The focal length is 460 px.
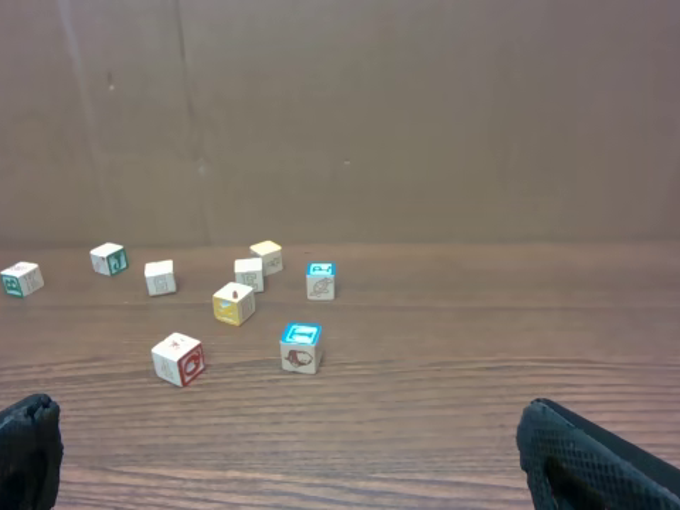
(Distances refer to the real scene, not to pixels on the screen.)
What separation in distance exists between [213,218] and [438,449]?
0.432 meters

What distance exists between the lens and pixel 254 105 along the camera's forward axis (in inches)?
22.13

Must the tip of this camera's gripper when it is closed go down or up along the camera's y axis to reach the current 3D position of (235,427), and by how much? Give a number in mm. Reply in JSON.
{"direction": "down", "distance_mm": 93}

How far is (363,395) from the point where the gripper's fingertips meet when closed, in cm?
28.2

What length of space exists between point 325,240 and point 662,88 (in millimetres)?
433

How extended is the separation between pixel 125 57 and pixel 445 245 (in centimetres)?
46.9

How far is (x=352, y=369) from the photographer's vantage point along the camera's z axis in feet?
1.296

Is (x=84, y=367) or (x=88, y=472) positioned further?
(x=84, y=367)

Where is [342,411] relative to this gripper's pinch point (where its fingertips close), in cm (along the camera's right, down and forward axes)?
(0.9, 8.4, 25.6)

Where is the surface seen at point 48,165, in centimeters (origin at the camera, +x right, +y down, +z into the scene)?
(-40.1, -12.4, 59.7)

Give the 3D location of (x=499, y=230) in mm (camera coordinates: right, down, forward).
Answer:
(210, -33, 631)

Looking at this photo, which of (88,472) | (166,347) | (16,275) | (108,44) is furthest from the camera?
(108,44)

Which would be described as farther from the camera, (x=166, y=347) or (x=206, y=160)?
(x=206, y=160)

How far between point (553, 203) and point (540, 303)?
187mm

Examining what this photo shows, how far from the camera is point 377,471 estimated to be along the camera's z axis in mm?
302

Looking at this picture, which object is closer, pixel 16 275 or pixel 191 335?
pixel 191 335

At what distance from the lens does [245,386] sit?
1.233 feet

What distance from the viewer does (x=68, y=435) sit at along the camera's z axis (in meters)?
0.325

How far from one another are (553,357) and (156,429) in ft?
1.080

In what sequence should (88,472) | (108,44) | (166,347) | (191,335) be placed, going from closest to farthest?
(88,472) → (166,347) → (191,335) → (108,44)

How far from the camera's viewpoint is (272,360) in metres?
0.405

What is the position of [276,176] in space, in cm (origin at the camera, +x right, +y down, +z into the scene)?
(-8.4, -10.3, 60.0)

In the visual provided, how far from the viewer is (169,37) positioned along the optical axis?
52.7 cm

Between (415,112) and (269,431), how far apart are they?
40.7cm

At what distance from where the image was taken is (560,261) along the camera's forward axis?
57.5cm

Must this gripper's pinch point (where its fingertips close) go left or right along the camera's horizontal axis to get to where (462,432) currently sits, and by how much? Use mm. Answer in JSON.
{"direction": "right", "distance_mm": 94}

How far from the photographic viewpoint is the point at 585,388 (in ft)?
1.225
